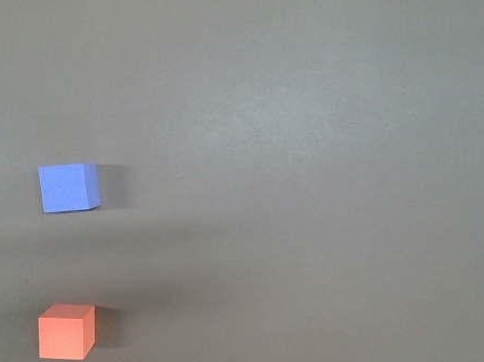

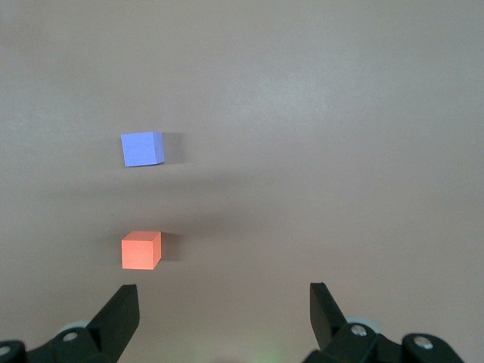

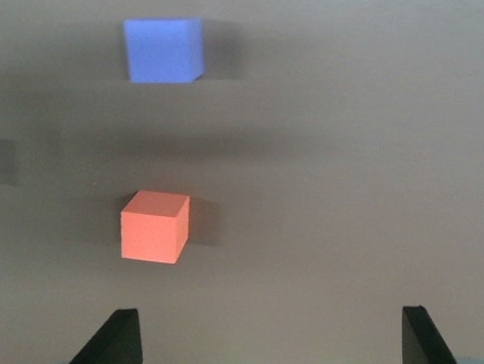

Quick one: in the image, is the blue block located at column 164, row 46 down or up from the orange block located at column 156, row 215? up
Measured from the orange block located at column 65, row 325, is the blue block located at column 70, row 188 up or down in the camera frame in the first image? up
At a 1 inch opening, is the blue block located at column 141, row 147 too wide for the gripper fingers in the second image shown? Yes.
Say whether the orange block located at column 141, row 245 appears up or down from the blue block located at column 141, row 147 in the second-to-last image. down
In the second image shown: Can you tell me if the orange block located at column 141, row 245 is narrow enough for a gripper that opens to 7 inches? Yes.
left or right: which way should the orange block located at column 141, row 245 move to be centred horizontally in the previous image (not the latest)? right
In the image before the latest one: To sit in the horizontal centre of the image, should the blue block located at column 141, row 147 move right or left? right
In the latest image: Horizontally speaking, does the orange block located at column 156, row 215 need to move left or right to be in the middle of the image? right
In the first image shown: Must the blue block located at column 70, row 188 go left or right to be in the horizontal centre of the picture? right
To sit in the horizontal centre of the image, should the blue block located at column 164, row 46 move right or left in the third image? right
